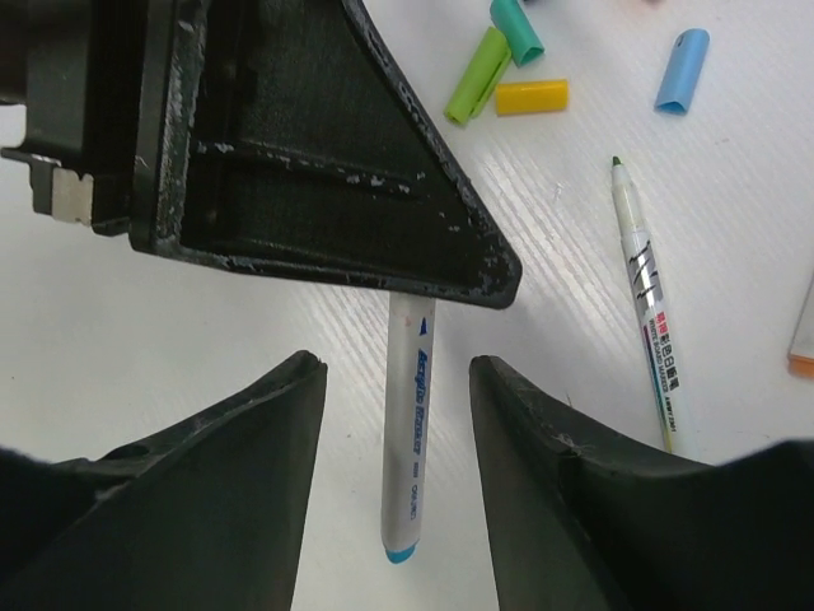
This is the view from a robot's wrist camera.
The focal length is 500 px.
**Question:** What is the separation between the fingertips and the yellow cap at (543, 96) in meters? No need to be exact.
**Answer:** 0.14 meters away.

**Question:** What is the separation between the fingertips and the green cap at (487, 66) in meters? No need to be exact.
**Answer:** 0.14 meters away.

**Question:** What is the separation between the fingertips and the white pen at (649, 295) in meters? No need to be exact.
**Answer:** 0.12 meters away.

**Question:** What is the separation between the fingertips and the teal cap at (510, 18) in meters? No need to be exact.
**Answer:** 0.16 meters away.

